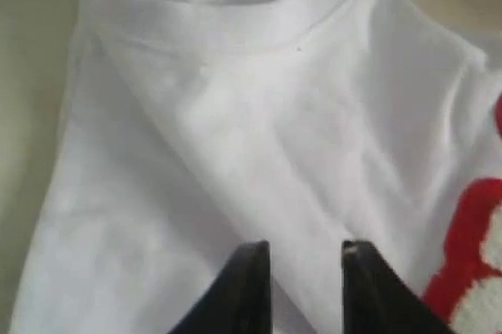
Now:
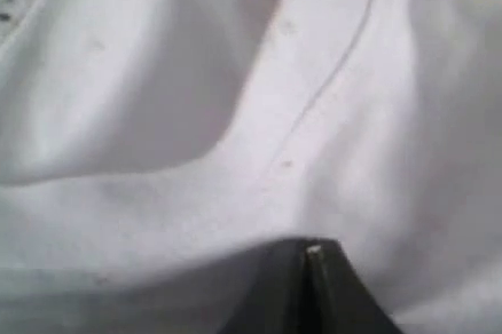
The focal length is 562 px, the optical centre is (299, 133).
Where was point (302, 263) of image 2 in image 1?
on the gripper
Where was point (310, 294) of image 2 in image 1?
on the gripper
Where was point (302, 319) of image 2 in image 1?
on the gripper
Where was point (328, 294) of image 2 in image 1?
on the gripper
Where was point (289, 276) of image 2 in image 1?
on the gripper
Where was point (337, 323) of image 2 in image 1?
on the gripper
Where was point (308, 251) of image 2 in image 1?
on the gripper
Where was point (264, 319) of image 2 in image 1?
on the gripper
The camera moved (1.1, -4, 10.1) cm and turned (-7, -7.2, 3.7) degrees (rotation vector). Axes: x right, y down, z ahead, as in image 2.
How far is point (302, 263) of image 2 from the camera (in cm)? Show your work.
In image 1: it moves with the camera, so can't triangulate
Depth: about 10.3 cm
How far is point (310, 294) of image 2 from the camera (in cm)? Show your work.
In image 1: it moves with the camera, so can't triangulate
Depth: about 9.8 cm
